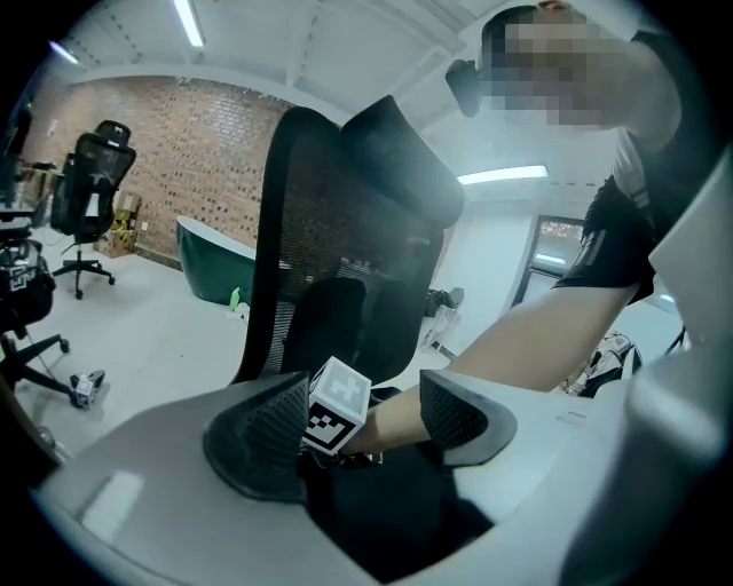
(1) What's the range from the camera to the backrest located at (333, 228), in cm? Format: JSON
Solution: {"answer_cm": 28.3}
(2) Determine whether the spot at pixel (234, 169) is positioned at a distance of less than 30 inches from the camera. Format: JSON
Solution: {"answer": false}
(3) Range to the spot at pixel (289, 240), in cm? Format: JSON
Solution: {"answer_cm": 23.6}
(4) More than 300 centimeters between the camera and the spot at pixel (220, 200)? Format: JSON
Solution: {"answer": false}
